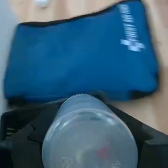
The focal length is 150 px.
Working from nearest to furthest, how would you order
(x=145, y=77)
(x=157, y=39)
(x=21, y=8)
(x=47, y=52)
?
(x=145, y=77) → (x=47, y=52) → (x=157, y=39) → (x=21, y=8)

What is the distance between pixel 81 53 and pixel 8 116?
0.474ft

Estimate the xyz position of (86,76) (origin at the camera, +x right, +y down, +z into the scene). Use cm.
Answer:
(0.3, -1.0, 20.4)

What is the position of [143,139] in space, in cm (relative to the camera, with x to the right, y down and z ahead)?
(2.4, 2.3, 6.4)

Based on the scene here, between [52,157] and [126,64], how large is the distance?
16.1cm

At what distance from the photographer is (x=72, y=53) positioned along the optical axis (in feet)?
0.732

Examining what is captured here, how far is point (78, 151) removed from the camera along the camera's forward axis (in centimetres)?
6.9

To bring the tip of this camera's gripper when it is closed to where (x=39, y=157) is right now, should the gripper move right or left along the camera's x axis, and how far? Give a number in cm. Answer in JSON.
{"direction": "left", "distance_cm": 1.7}

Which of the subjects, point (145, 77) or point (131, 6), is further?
point (131, 6)

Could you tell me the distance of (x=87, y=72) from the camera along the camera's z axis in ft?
0.674

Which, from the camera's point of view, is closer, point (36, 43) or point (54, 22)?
point (36, 43)

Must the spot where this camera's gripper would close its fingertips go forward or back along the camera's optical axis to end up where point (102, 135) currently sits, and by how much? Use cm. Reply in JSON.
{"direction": "back", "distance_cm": 4.0}

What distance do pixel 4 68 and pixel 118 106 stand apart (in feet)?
0.642

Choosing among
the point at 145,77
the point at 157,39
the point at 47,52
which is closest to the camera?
the point at 145,77

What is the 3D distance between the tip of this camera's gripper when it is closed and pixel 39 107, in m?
0.120

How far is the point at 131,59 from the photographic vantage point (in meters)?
0.202

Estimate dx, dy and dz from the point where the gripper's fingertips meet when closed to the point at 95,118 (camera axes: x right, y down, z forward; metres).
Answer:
(0.007, -0.004, -0.038)

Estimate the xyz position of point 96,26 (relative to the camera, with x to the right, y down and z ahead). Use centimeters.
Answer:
(2.0, -9.0, 24.1)

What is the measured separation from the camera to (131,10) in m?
0.243

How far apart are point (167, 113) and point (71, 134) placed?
20.4cm

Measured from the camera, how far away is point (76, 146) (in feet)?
0.227

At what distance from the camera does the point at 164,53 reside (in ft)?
0.892

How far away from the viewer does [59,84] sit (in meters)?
0.207

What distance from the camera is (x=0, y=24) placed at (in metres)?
0.240

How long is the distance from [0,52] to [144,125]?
0.779ft

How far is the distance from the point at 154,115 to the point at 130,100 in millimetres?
39

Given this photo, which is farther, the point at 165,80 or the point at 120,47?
the point at 165,80
